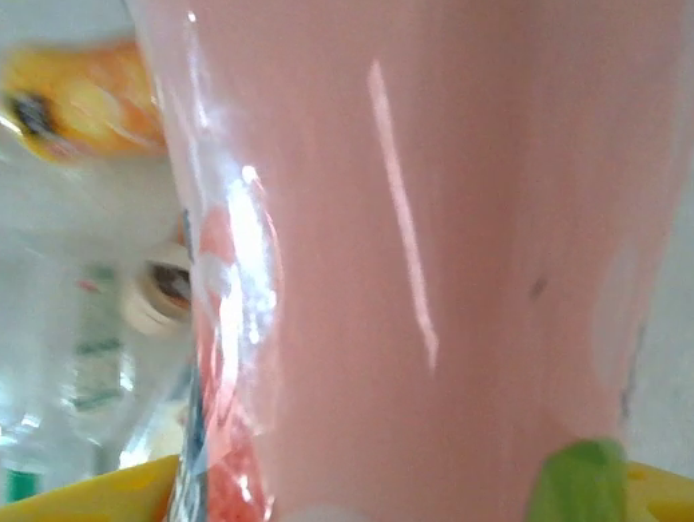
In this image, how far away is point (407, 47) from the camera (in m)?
0.063

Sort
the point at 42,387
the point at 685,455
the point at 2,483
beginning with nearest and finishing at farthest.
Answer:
1. the point at 685,455
2. the point at 42,387
3. the point at 2,483

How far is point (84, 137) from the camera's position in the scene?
0.266m

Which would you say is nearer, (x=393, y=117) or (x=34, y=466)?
(x=393, y=117)

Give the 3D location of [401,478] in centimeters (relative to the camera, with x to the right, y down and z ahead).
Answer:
(0.6, 2.4, 5.7)

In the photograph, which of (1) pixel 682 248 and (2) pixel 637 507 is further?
(1) pixel 682 248

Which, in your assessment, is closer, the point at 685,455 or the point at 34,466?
the point at 685,455

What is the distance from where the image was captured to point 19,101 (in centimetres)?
26.4

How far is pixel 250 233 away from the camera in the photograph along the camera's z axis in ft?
0.209

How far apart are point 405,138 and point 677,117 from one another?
0.213 metres

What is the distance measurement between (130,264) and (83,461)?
104mm

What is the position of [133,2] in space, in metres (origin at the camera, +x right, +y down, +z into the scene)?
(-0.132, -0.160, 0.334)

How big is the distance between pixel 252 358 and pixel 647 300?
8.07 inches

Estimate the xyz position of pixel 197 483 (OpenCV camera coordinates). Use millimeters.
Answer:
(-18, 27, 62)

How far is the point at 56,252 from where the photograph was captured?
25.1cm

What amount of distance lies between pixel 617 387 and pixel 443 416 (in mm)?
189

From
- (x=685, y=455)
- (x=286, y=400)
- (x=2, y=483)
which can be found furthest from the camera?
(x=2, y=483)

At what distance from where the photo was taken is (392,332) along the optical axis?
0.061 meters

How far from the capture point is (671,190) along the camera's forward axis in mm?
218

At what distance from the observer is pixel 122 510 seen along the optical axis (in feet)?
0.225

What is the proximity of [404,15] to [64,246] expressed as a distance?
1.020ft

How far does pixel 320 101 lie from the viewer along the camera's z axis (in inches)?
2.48
